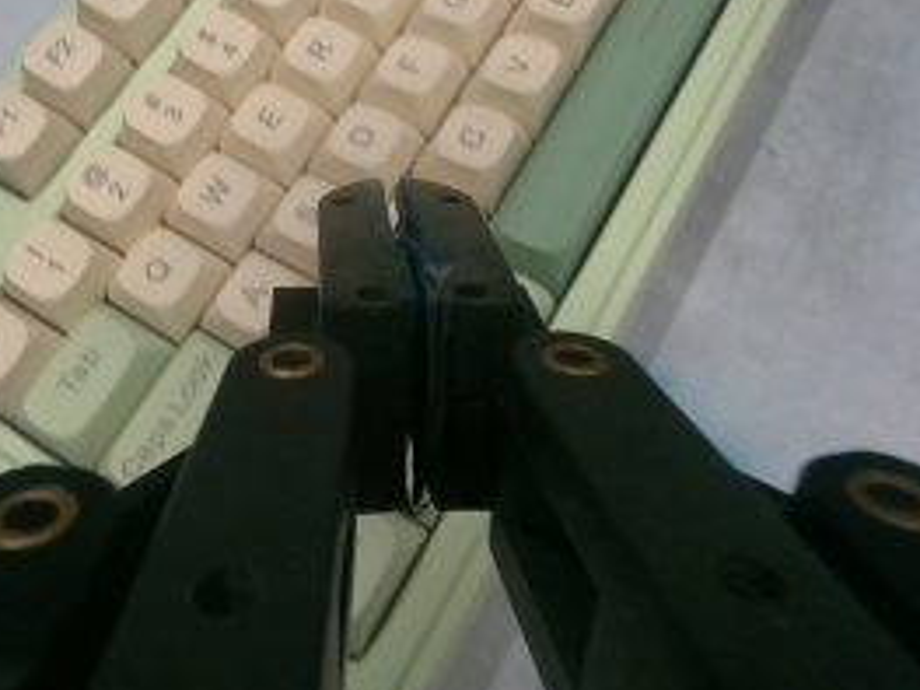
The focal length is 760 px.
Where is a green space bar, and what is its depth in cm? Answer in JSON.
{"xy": [631, 68], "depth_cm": 14.6}
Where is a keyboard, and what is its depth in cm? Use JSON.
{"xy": [309, 103], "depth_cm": 15.3}
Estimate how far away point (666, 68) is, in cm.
14.6
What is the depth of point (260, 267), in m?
0.14
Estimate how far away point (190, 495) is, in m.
0.06
